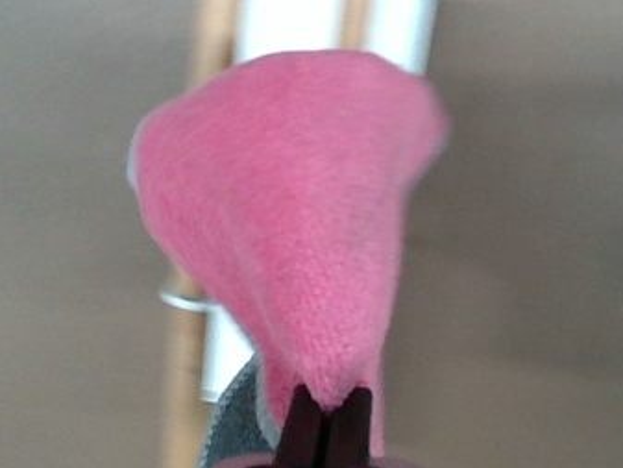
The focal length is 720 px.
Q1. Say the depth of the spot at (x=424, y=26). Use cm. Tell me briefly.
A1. The distance between the lens and the spot at (x=424, y=26) is 34.3 centimetres.

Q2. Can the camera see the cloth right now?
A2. Yes.

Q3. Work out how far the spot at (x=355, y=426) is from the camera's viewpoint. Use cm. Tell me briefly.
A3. The spot at (x=355, y=426) has a depth from the camera of 14.4 centimetres.

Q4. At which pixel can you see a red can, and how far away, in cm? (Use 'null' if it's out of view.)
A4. null

